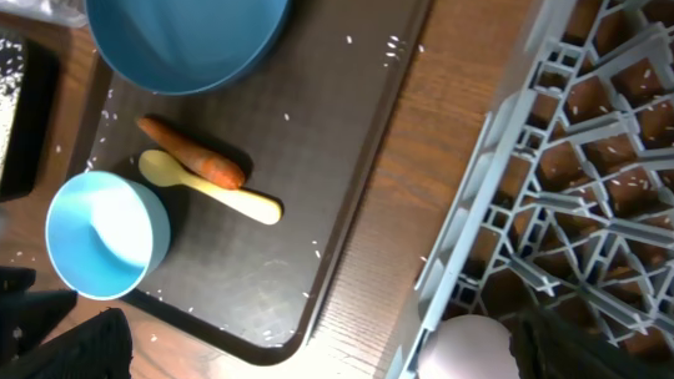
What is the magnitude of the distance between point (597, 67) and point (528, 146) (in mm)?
72

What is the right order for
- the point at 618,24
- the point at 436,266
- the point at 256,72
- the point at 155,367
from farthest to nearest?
the point at 155,367
the point at 256,72
the point at 618,24
the point at 436,266

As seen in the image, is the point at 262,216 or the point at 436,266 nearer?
the point at 436,266

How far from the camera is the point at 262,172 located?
37.6 centimetres

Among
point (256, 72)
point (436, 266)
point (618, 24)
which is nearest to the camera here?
point (436, 266)

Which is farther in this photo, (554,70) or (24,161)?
(24,161)

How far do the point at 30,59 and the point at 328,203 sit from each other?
332mm

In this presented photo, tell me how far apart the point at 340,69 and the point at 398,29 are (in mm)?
59

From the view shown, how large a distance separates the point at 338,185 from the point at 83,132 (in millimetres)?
279

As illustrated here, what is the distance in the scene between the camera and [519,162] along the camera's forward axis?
12.89 inches

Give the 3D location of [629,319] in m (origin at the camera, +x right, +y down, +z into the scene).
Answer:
(0.214, 0.096, 0.305)

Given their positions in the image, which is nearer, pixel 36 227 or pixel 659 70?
pixel 659 70

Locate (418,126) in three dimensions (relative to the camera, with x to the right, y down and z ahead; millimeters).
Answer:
(69, -54, 352)

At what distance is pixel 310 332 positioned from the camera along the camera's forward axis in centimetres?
36.8

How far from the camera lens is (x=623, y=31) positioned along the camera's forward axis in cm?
31.3

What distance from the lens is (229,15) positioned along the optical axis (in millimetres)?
375

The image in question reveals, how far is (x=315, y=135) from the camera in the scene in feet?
1.202

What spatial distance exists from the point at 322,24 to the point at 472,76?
138 millimetres

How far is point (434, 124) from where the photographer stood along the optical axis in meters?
0.349

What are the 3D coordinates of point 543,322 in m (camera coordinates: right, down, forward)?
(0.041, 0.027, 0.083)

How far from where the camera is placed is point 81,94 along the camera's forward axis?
0.415 m

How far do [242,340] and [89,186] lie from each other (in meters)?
0.211

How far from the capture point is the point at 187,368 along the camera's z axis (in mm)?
399
